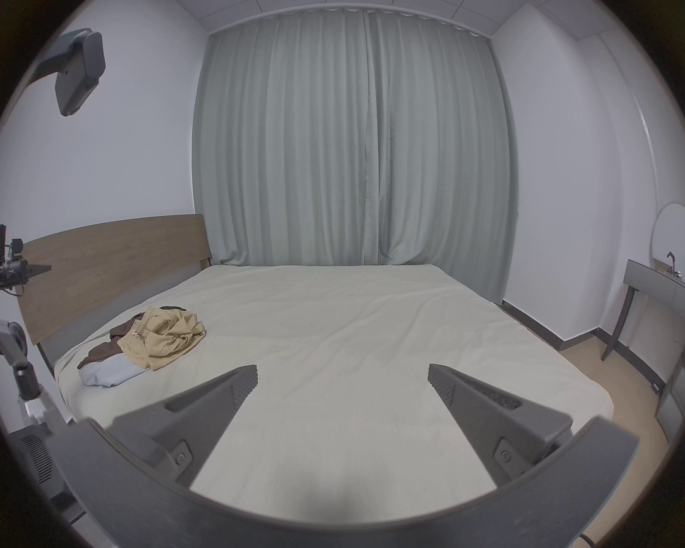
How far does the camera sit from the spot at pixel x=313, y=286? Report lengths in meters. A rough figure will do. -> 1.02 m
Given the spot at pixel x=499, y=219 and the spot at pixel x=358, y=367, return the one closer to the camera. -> the spot at pixel x=358, y=367
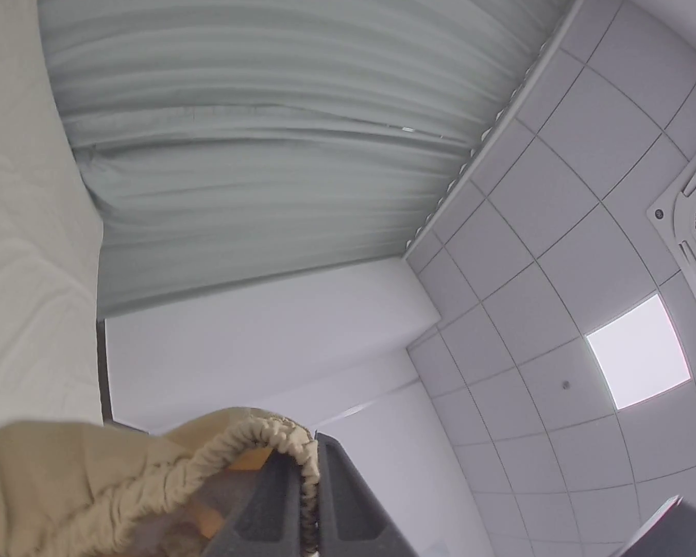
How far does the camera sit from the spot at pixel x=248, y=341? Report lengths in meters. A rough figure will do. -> 1.81 m
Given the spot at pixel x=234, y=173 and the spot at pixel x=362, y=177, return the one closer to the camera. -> the spot at pixel x=234, y=173
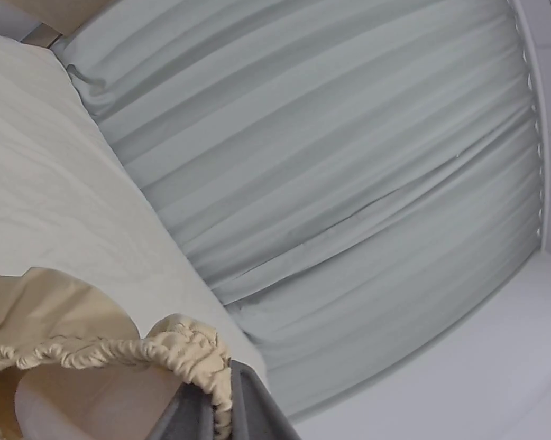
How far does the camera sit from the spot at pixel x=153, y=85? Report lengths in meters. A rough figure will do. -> 0.97 m
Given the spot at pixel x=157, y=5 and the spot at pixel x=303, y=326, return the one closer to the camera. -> the spot at pixel x=157, y=5
